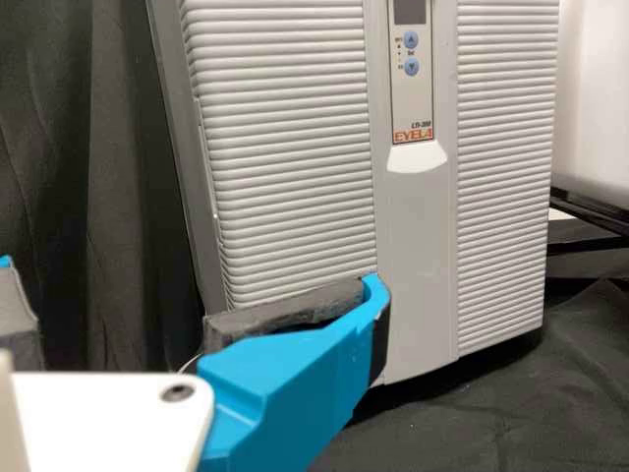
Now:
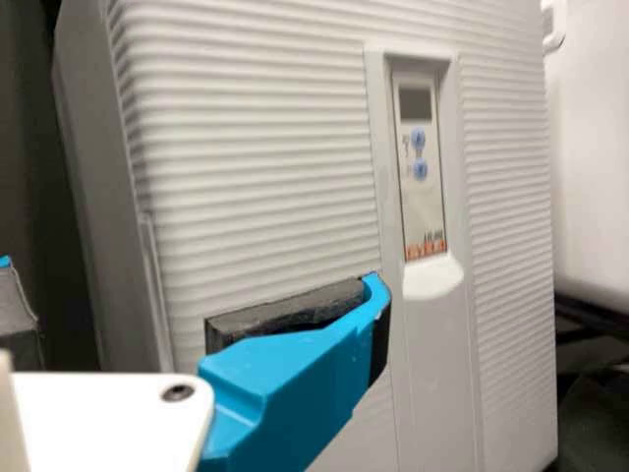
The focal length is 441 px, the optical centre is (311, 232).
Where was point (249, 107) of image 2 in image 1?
[259, 16]
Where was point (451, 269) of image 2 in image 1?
[436, 153]
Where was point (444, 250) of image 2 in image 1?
[431, 137]
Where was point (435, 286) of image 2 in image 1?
[420, 166]
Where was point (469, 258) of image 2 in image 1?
[455, 143]
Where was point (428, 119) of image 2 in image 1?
[423, 21]
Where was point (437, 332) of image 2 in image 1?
[420, 203]
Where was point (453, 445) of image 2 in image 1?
[431, 293]
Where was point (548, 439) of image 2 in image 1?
[531, 307]
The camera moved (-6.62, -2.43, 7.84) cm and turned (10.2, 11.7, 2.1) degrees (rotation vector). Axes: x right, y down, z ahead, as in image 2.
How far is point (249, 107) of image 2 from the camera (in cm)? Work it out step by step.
Match in image 1: (259, 16)
Lens distortion: small
Corrected for the turn = (259, 16) rotated by (-10.2, -11.7, -2.1) degrees = (164, 103)
Disparity in x = 164 - 249 = -85 px
Pixels from centre = 164 - 311 = -147 px
Depth = (focal length * move right - pixels from centre * move ahead) / disparity = (441 * (-6.62) - (-147) * 7.84) / (-85) = (-2919.42 - (-1152.48)) / (-85) = -1766.94 / (-85) = 20.8 cm
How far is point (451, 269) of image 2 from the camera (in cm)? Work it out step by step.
Match in image 1: (436, 153)
Lens distortion: small
Corrected for the turn = (436, 153) rotated by (-10.2, -11.7, -2.1) degrees = (340, 231)
Disparity in x = 340 - 451 = -111 px
Pixels from centre = 340 - 311 = 29 px
Depth = (focal length * move right - pixels from centre * move ahead) / disparity = (441 * (-6.62) - 29 * 7.84) / (-111) = (-2919.42 - 227.36) / (-111) = -3146.78 / (-111) = 28.3 cm
